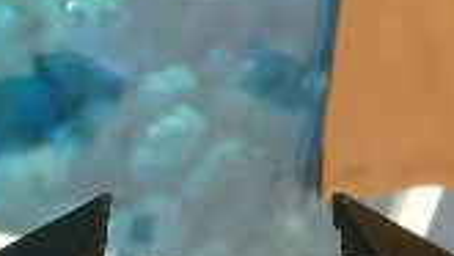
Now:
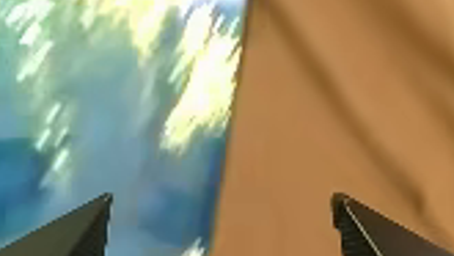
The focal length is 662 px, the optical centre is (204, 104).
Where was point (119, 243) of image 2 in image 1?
out of view
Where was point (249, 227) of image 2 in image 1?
out of view
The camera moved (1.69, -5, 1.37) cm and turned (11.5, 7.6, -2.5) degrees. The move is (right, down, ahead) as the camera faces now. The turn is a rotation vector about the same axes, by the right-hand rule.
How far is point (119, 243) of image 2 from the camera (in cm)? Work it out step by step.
In image 1: out of view, so can't triangulate
Depth by eye ~ 25.1 cm
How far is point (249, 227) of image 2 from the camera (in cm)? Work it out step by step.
In image 1: out of view, so can't triangulate
Depth by eye ~ 28.1 cm
